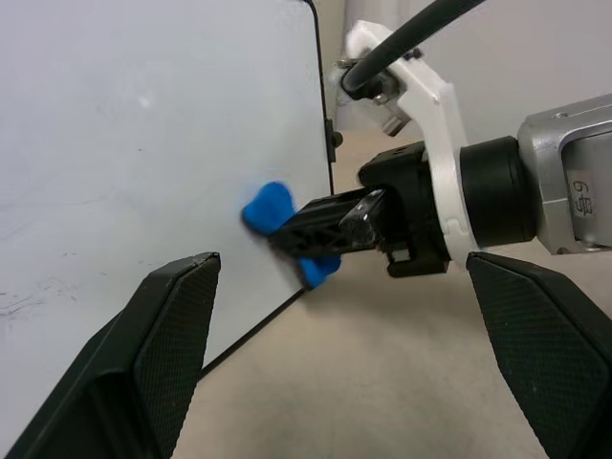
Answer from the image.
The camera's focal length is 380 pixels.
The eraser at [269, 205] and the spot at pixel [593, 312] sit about 0.164 metres from each other.
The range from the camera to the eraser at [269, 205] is 0.211 metres.
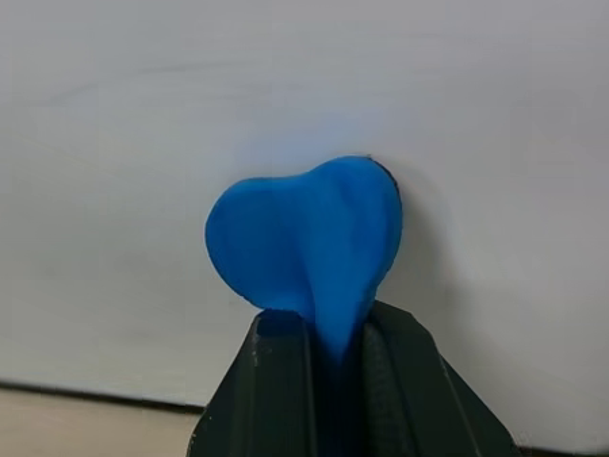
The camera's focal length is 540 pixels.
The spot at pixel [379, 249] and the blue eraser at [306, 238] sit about 0.012 metres from each other.
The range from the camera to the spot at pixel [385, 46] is 0.083 metres.
